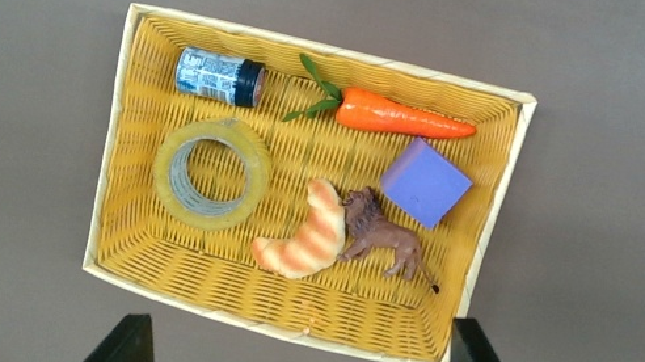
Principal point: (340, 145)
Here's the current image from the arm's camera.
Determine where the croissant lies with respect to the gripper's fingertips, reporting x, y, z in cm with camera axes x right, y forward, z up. -3.7, 36.3, -5.7
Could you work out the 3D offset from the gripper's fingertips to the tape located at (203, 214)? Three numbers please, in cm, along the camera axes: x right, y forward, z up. -12.8, 35.1, -1.1
